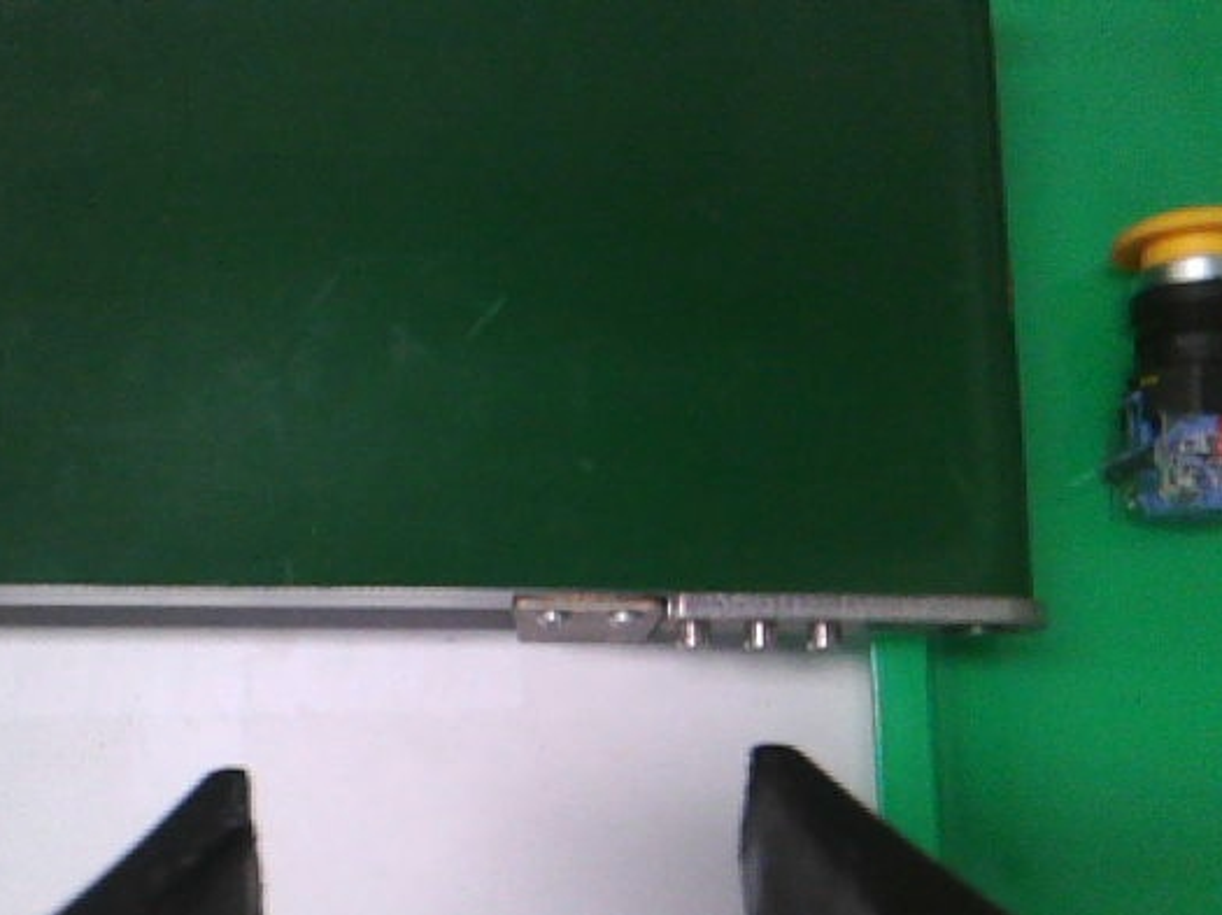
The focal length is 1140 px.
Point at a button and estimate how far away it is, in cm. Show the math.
Position in the image: (1174, 371)
Edge pixels: (1173, 213), (1173, 520)
Span in pixels = 520 - 213 = 307 px
True span: about 7.7 cm
Distance = focal length * true span / span in pixels = 1140 * 7.7 / 307 = 28.6 cm
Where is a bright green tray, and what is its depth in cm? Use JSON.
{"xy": [1095, 792], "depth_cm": 27.2}
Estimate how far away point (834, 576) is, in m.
0.246
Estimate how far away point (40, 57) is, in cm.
28.6
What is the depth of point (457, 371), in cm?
26.2
